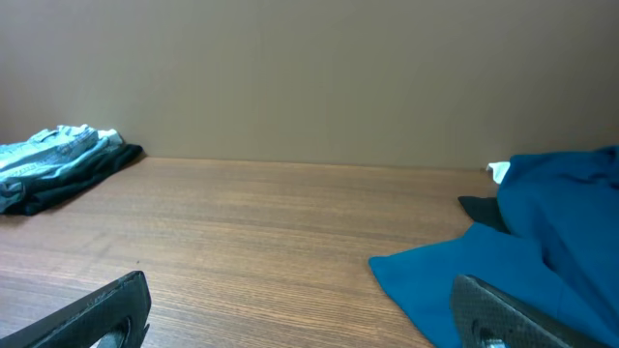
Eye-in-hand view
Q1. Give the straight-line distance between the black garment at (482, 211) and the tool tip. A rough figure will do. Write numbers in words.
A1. four hundred forty-three millimetres

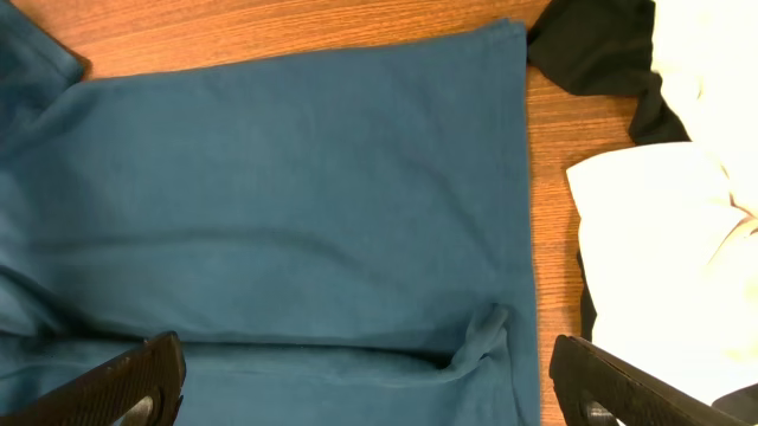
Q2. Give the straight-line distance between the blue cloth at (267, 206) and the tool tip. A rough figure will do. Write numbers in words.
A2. two hundred sixty-five millimetres

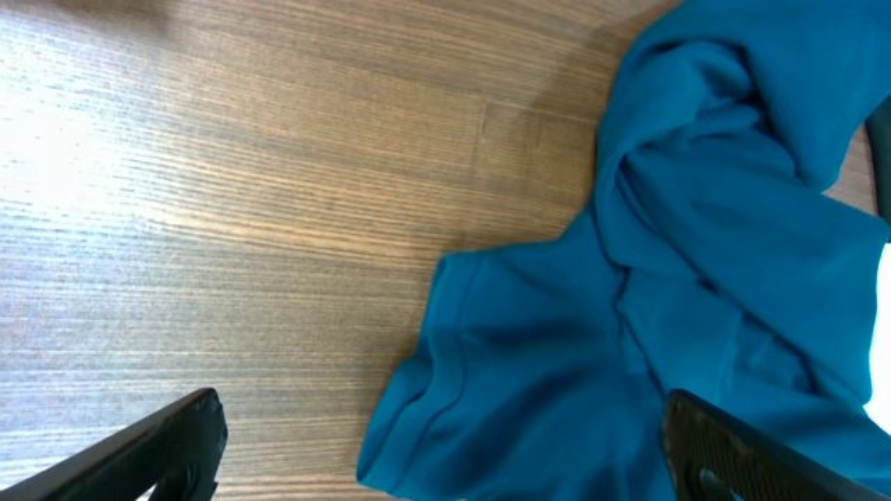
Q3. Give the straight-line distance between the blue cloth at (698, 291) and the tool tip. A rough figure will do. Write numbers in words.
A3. two hundred forty-six millimetres

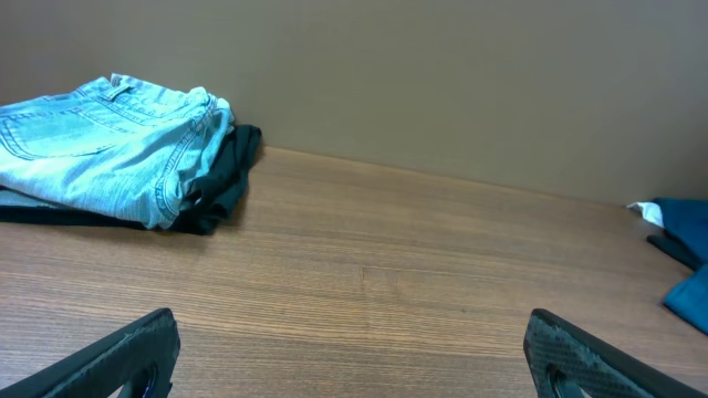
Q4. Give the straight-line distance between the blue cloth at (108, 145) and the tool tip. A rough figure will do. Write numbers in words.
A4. three hundred eighty-two millimetres

